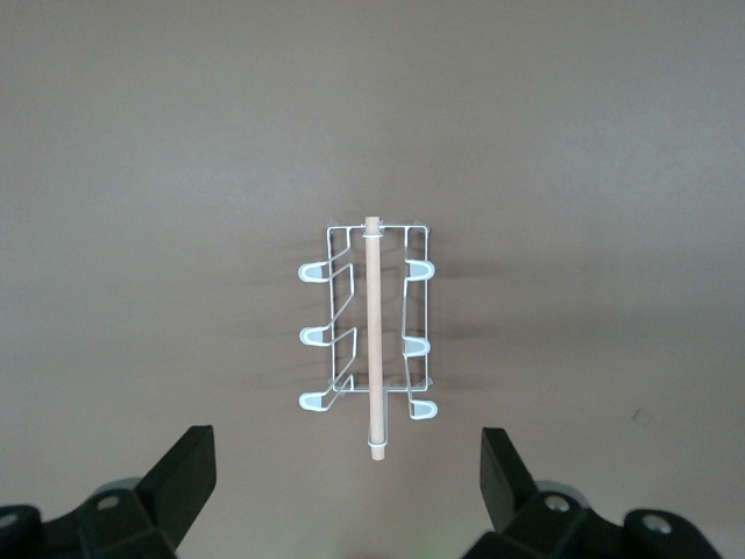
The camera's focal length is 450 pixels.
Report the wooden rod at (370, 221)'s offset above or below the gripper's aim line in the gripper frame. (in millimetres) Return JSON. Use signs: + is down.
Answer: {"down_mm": -98}
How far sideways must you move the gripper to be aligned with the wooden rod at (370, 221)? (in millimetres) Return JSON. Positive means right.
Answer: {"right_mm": 5}
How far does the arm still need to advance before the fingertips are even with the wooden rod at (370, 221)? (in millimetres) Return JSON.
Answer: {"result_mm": 274}
